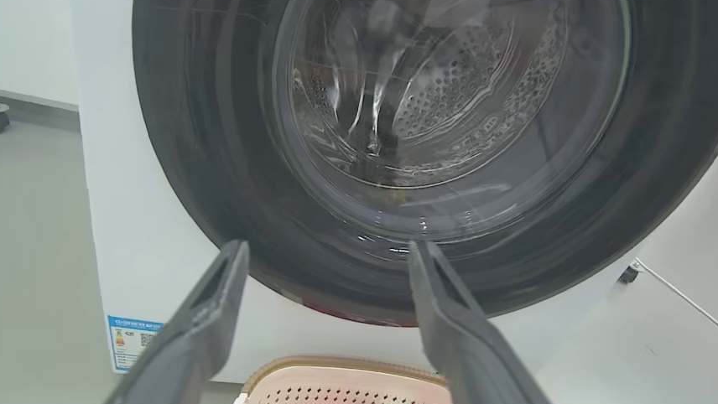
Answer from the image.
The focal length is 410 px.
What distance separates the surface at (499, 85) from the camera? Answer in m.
0.398 m

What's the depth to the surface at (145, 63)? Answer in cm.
29.2 cm

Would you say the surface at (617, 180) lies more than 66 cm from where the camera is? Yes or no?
no

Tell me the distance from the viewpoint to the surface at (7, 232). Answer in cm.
67.5 cm

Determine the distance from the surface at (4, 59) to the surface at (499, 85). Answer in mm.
1194 mm

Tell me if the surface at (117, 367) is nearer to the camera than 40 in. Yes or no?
yes

